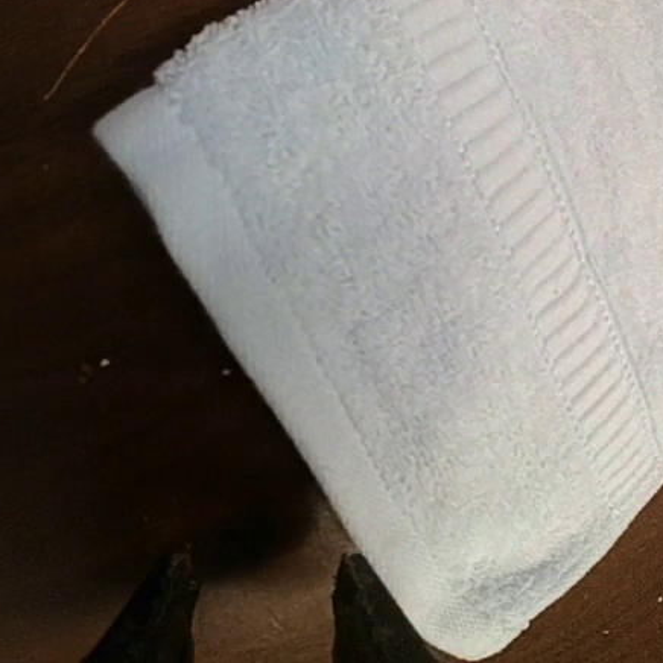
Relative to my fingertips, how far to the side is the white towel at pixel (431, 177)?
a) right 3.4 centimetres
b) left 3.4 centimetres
a) right 3.4 centimetres
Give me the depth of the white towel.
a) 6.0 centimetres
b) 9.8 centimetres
b) 9.8 centimetres
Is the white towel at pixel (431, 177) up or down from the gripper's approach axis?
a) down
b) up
b) up
